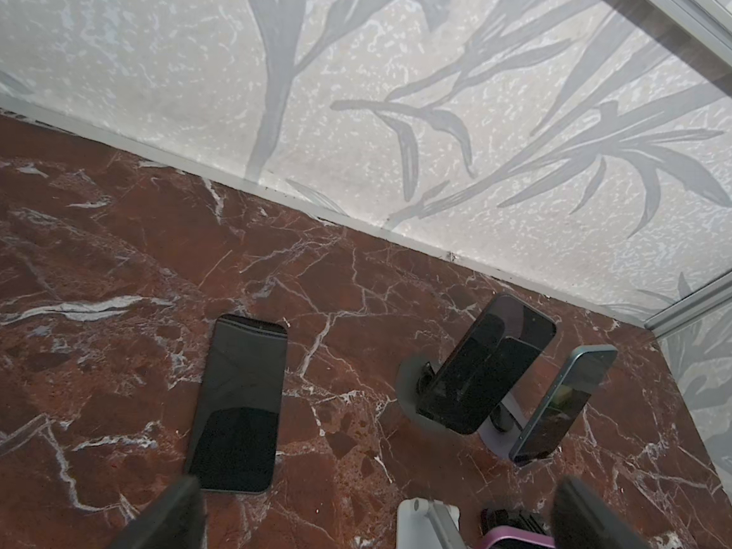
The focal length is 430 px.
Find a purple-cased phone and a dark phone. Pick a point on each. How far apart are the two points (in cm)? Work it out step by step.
Purple-cased phone: at (501, 534), depth ≈ 27.6 cm
Dark phone: at (230, 460), depth ≈ 35.2 cm
Difference across the image ≈ 20.2 cm
Depth difference = 35.2 - 27.6 = 7.6 cm
Straight-line distance = √(difference across the image² + depth difference²) = √(20.2² + 7.6²) = 21.6 cm
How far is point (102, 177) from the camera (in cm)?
44.7
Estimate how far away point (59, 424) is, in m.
0.32
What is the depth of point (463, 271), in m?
0.65
